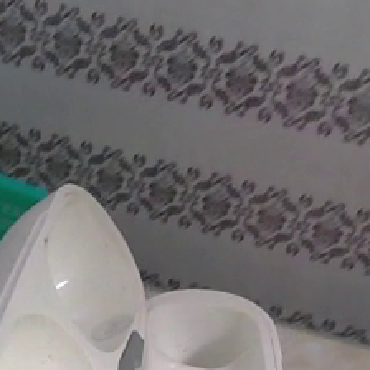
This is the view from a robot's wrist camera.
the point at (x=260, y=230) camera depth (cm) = 68.6
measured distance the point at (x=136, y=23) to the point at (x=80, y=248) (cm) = 58.8
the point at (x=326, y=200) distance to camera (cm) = 65.6
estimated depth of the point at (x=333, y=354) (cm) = 59.2
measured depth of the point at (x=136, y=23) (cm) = 65.0
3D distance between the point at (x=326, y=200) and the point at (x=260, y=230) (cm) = 7.6
